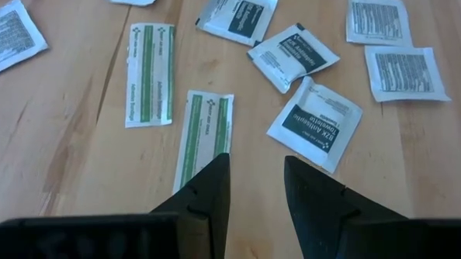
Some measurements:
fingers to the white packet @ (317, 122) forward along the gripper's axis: 2.9 inches.
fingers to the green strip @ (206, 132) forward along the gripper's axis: 2.7 inches.
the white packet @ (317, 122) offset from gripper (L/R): Right: 1.9 inches.
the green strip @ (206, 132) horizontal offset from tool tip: Left: 1.3 inches.
